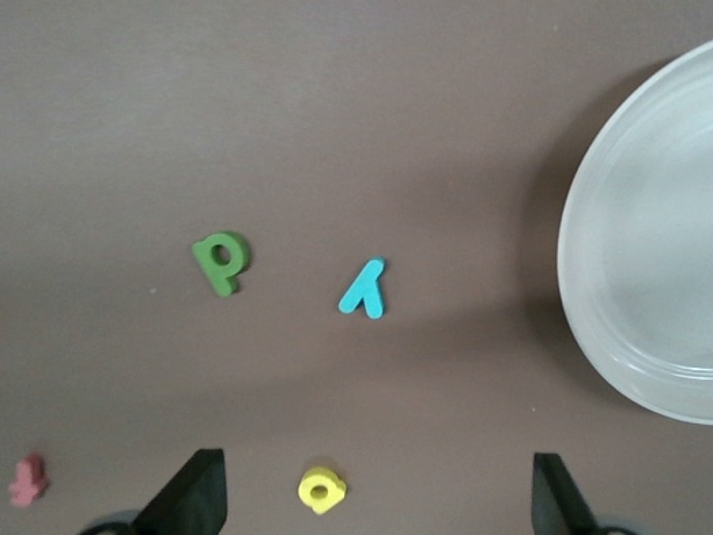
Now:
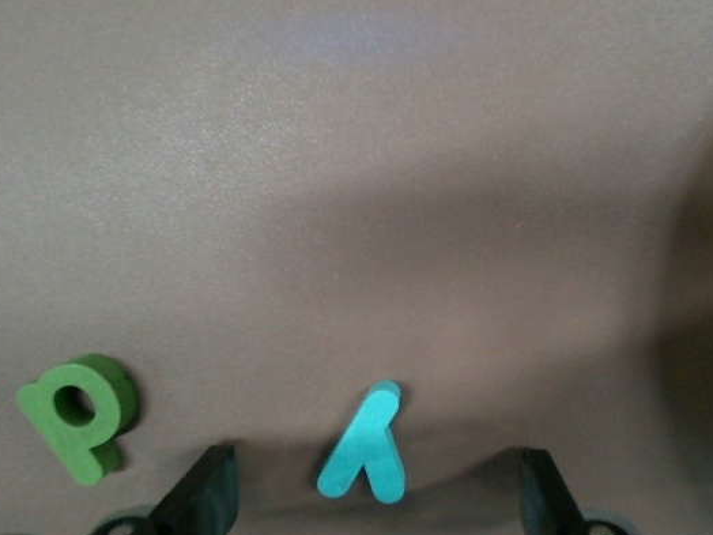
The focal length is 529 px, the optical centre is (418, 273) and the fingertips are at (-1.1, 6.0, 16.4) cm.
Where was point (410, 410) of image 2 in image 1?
[389, 272]
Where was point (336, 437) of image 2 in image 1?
[350, 282]
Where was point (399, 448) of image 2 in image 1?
[381, 291]
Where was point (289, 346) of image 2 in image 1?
[329, 234]
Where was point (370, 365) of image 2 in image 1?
[371, 247]
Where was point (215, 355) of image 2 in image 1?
[291, 236]
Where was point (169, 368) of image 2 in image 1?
[267, 240]
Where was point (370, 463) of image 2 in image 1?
[366, 297]
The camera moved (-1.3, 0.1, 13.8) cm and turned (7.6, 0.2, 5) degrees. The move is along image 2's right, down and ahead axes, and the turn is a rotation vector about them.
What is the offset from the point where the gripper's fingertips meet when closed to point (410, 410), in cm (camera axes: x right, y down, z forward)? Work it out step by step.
In image 1: (389, 272)
Lens distortion: small
Corrected for the turn = (389, 272) rotated by (-7.6, -0.2, -5) degrees = (390, 345)
Parallax in y = 345 − 410 = -65 px
Pixels from centre = 345 − 273 = 72 px
Depth = (focal length × move down − pixels from centre × move ahead) / parallax = (529 × 0.1 − 72 × 13.8) / (-65) = (52.9 − 993.6) / (-65) = -940.7 / (-65) = 14.5 cm
Right of the camera = (x − centre x) × depth / focal length = (410 − 418) × 14.5 / 529 = -0.2 cm
Down from the camera = (y − centre y) × depth / focal length = (410 − 273) × 14.5 / 529 = 3.8 cm
From the fingertips = (right, down, depth) − fingertips = (-0.2, 3.8, 14.5) − (-1.1, 6.0, 16.4) = (0.9, -2.2, -1.9) cm
If I closed now, would that point be between the fingertips? no
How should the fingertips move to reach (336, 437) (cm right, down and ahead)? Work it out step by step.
In image 1: (350, 282)
Lens distortion: small
Corrected for the turn = (350, 282) rotated by (-7.6, -0.2, -5) degrees = (351, 359)
Parallax in y = 359 − 437 = -78 px
Pixels from centre = 359 − 273 = 86 px
Depth = (focal length × move down − pixels from centre × move ahead) / parallax = (529 × 0.1 − 86 × 13.8) / (-78) = (52.9 − 1186.8) / (-78) = -1133.9 / (-78) = 14.5 cm
Right of the camera = (x − centre x) × depth / focal length = (336 − 418) × 14.5 / 529 = -2.2 cm
Down from the camera = (y − centre y) × depth / focal length = (437 − 273) × 14.5 / 529 = 4.5 cm
From the fingertips = (right, down, depth) − fingertips = (-2.2, 4.5, 14.5) − (-1.1, 6.0, 16.4) = (-1.1, -1.5, -1.9) cm
If I closed now, would that point be between the fingertips? maybe
